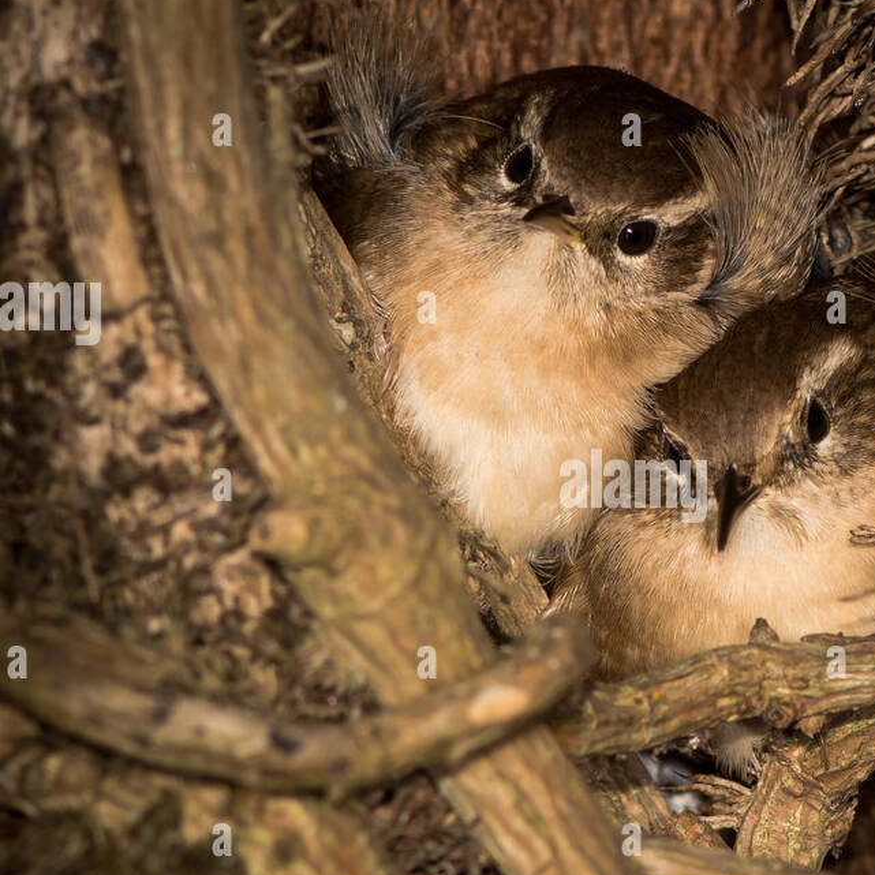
Question: Measure the width of the bird located at <549, 264> from the image.
a: 2.2 cm
b: 3.8 cm
c: 6.5 cm
d: 1.3 cm
Answer: b: 3.8 cm

Question: Tell me how far into the scene the bird located at <549, 264> sits, measured from the camera.
a: 41.9 cm
b: 20.1 cm
Answer: b: 20.1 cm

